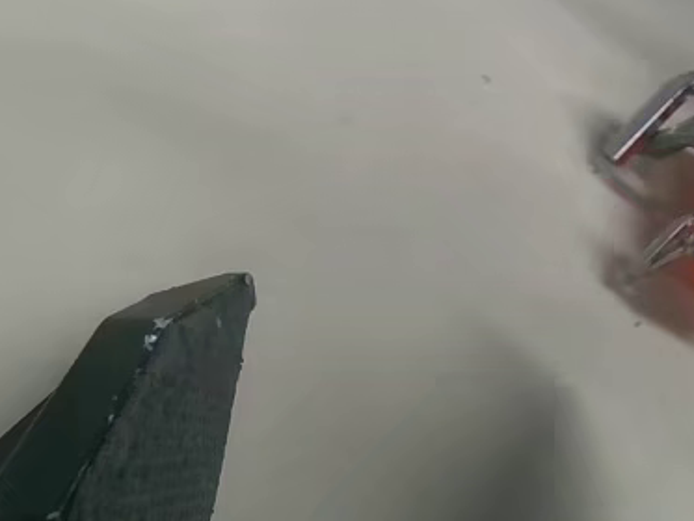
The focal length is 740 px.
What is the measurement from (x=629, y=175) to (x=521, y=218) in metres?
0.030

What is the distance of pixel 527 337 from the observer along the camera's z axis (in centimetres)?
11.5

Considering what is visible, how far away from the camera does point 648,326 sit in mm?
122

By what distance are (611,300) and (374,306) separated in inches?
1.68

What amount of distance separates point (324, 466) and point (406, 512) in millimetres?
12

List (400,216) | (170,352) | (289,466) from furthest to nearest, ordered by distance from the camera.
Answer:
(400,216)
(289,466)
(170,352)

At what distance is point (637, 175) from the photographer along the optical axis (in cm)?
14.3

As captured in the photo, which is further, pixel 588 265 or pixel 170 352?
pixel 588 265

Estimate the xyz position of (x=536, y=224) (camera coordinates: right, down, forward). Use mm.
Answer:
(34, -6, 130)

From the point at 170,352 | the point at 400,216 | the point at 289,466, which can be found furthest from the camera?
the point at 400,216

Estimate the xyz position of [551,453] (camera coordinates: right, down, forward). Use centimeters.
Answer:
(3.0, 2.8, 10.5)

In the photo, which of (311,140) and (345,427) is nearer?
(345,427)

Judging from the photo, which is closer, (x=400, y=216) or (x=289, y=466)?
(x=289, y=466)

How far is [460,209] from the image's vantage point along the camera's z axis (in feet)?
0.420

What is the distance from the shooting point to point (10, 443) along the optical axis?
69 millimetres

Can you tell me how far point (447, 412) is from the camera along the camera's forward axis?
0.105 meters

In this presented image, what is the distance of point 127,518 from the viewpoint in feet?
0.220

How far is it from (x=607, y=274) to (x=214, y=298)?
73mm

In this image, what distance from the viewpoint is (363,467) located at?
9.8cm

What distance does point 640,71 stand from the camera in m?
0.159

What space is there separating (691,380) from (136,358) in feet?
0.294

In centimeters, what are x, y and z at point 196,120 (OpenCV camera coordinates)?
(-2.5, -2.4, 12.7)
